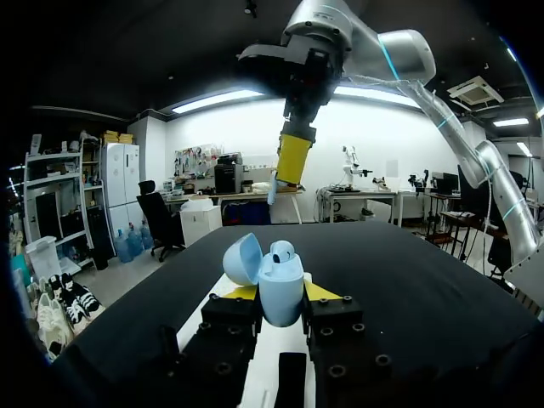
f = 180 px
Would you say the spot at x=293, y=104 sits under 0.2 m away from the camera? Yes.
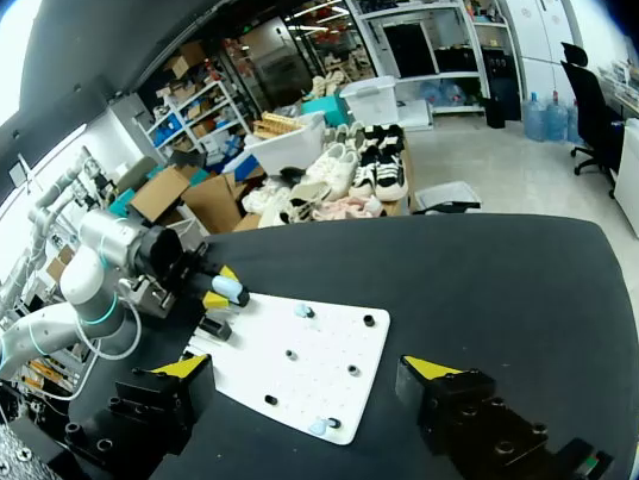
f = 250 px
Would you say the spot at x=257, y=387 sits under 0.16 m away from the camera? No.
